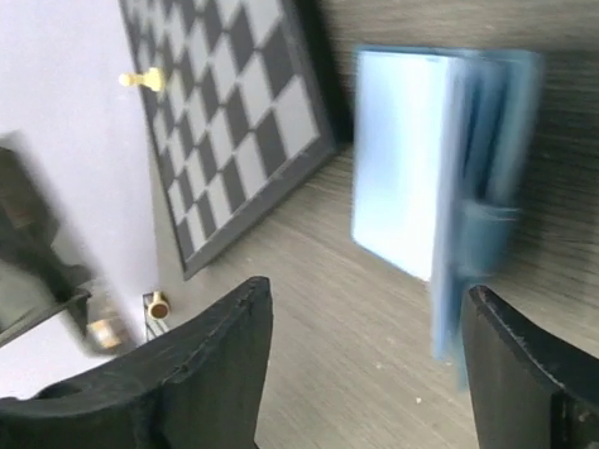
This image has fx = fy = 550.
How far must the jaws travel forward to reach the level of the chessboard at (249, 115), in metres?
0.192 m

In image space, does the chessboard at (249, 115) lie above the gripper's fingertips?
yes

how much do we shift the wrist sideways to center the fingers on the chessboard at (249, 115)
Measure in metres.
left: 0.078 m

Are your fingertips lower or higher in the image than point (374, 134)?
lower

